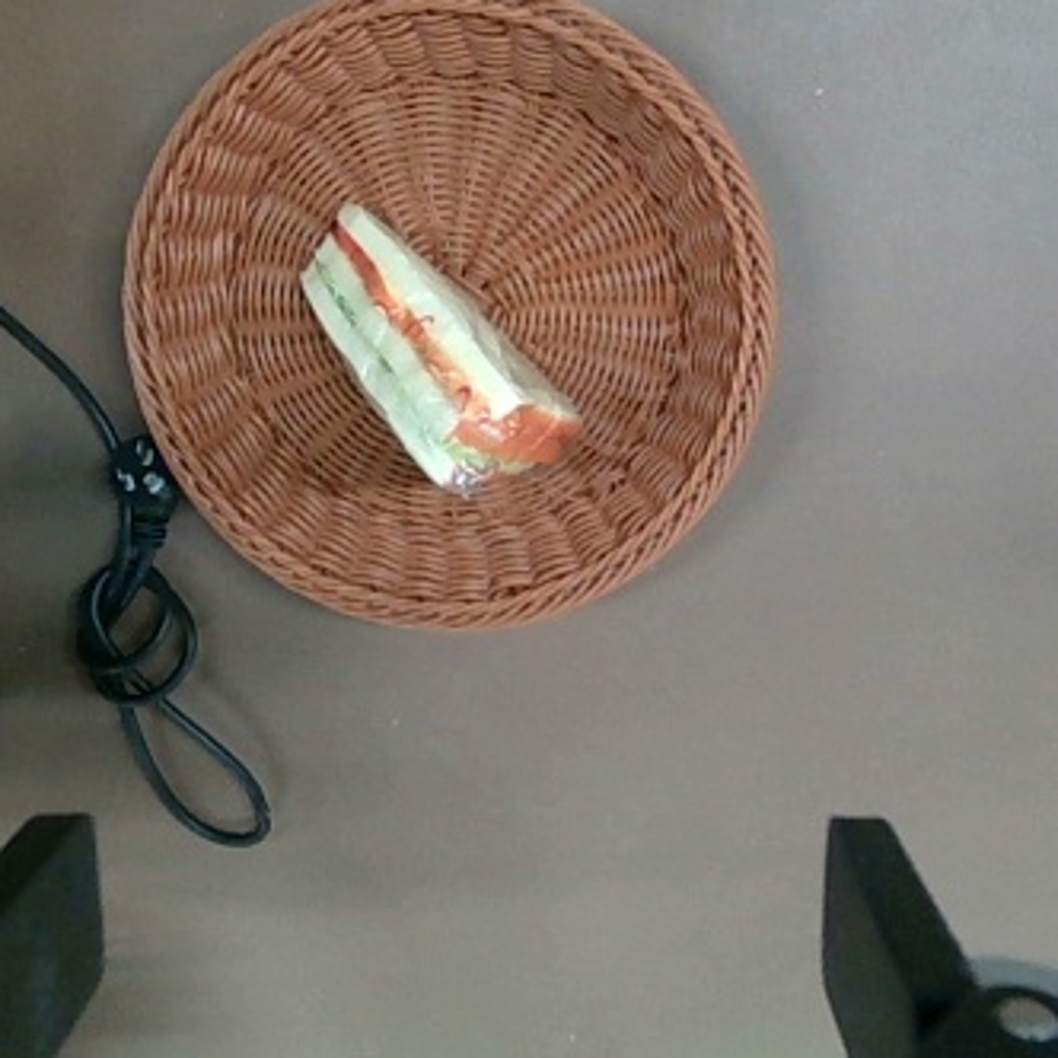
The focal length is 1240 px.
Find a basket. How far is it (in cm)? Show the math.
Position in the image: (559, 170)
Edges: (125, 302), (772, 302)
Span in the image = 772 - 125 = 647 px
Real span ≈ 28.9 cm
Depth = focal length × real span / span in the image = 1240 × 28.9 / 647 = 55.4 cm
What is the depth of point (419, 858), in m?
0.671
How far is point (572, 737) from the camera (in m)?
0.656
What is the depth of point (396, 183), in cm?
58.1
